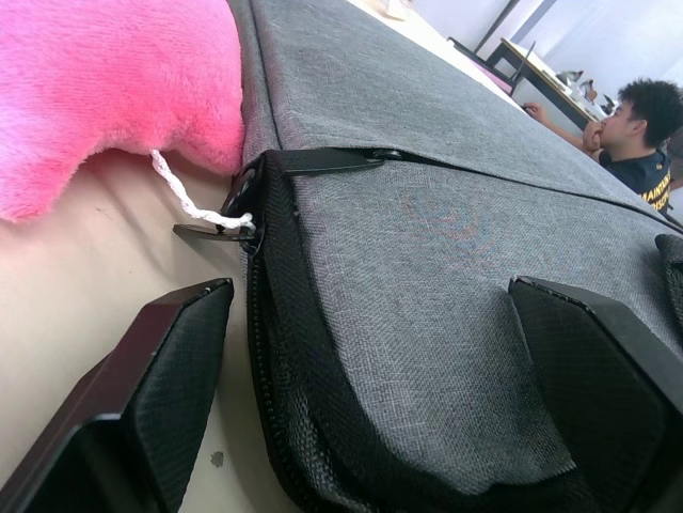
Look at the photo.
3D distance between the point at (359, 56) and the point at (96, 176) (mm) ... 125
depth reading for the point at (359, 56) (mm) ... 186
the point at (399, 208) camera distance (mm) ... 120
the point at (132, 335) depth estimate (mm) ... 69
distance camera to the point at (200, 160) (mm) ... 130
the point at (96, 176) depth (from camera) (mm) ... 111
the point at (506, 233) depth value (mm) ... 131
